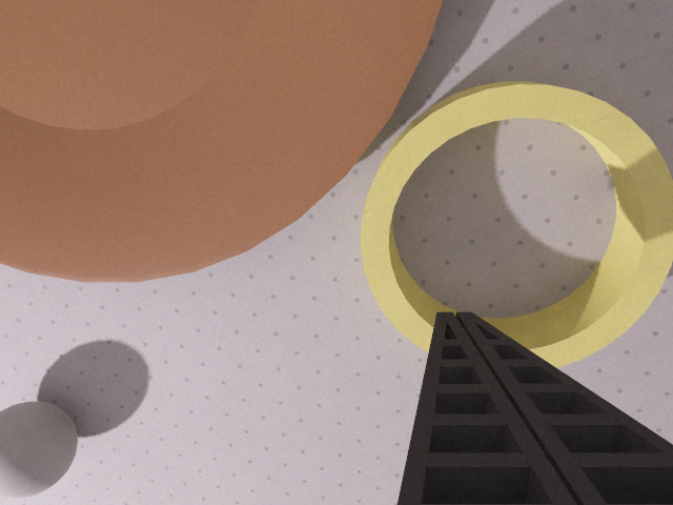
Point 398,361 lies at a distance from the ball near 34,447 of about one hundred fifty-four millimetres.
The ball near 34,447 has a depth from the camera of two hundred fourteen millimetres.
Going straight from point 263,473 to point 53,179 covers one hundred fifty-five millimetres.
